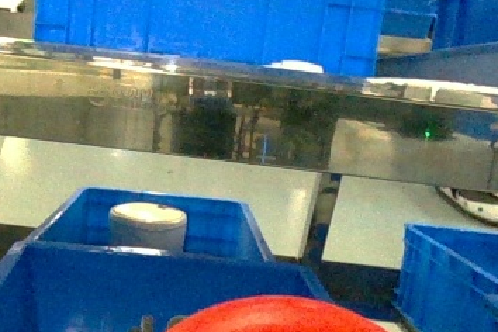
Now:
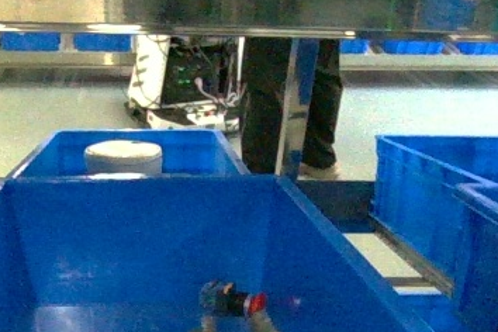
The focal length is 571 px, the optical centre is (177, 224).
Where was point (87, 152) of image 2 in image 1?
[112, 213]
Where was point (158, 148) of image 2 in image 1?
[183, 215]
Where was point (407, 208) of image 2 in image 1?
[431, 304]
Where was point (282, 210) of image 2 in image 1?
hidden
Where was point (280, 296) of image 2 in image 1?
out of view
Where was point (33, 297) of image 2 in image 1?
out of view
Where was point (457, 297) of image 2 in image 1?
out of view
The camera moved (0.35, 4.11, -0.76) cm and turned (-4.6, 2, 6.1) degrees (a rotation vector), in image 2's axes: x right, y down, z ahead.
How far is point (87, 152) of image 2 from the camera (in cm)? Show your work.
In image 1: (112, 213)
Lens distortion: small
With the camera's turn undone = (112, 213) rotated by (4.6, -2, -6.1) degrees = (88, 175)
Disparity in y = 175 − 152 = 23 px
Pixels from centre = 175 − 224 = -49 px
Depth = (focal length × move down − pixels from centre × move ahead) ÷ disparity = (571 × 4.11 − (-49) × (-0.76)) ÷ 23 = (2346.81 − 37.24) ÷ 23 = 2309.57 ÷ 23 = 100.4 cm
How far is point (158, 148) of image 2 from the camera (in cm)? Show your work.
In image 1: (183, 215)
Lens distortion: small
With the camera's turn undone = (183, 215) rotated by (4.6, -2, -6.1) degrees = (160, 170)
Disparity in y = 170 − 148 = 22 px
Pixels from centre = 170 − 224 = -54 px
Depth = (focal length × move down − pixels from centre × move ahead) ÷ disparity = (571 × 4.11 − (-54) × (-0.76)) ÷ 22 = (2346.81 − 41.04) ÷ 22 = 2305.77 ÷ 22 = 104.8 cm
